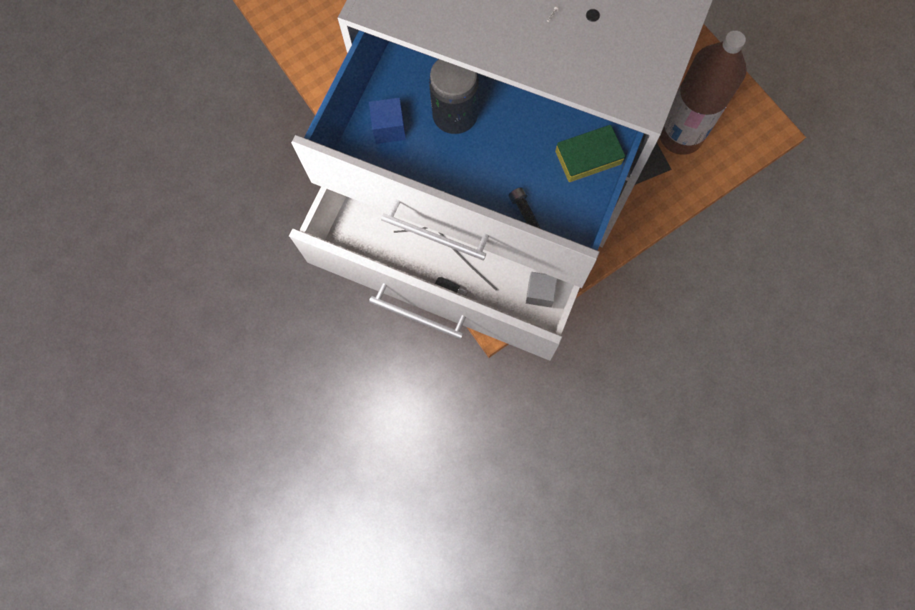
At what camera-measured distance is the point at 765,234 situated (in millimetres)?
2169

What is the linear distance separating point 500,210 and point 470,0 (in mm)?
292

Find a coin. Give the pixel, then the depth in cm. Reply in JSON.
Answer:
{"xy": [592, 15], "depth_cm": 102.1}

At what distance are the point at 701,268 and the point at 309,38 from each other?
1.251m

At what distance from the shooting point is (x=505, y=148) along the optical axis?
44.55 inches

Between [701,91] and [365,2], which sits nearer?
[365,2]

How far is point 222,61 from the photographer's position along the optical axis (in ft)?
7.699

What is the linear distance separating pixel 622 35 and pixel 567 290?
40.2 cm

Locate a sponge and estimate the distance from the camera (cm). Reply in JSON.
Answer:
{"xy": [590, 153], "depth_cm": 109.7}

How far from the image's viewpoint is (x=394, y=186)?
0.998 m

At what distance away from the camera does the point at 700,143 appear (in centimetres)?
142.6

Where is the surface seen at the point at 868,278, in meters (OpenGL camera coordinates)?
(1.164, 0.074, -2.130)

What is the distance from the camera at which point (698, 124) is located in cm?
134.0

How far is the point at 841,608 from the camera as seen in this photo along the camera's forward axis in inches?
75.28

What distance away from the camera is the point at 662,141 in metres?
1.457

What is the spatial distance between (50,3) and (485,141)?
198.9cm

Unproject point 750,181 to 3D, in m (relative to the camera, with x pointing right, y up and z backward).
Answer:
(0.860, 0.362, -2.212)
